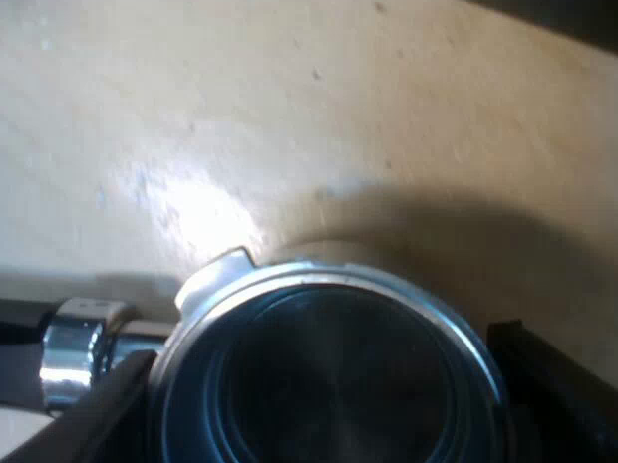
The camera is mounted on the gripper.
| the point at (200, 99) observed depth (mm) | 133 |
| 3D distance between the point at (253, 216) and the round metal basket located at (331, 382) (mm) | 41 |
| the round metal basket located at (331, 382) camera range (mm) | 117 |
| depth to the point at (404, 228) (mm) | 129 |
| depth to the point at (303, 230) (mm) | 134 |
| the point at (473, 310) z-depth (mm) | 129 |
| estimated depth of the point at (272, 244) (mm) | 136 |
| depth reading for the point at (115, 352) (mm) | 126 |
